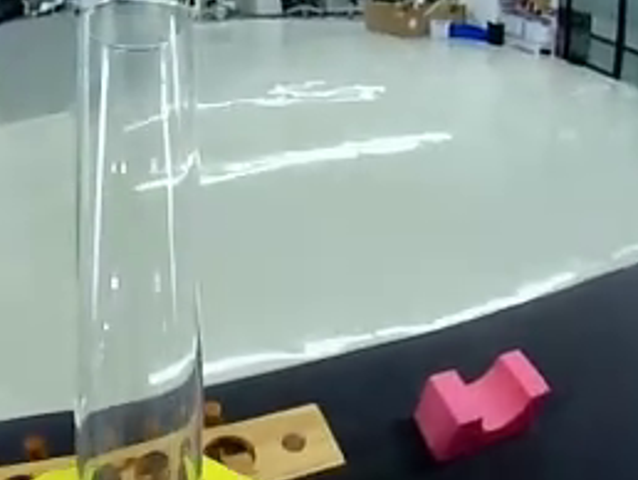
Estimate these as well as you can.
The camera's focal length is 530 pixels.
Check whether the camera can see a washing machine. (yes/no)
No.
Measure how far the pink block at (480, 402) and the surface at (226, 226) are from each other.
Approximately 1.89 metres.
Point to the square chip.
I can't see the square chip here.
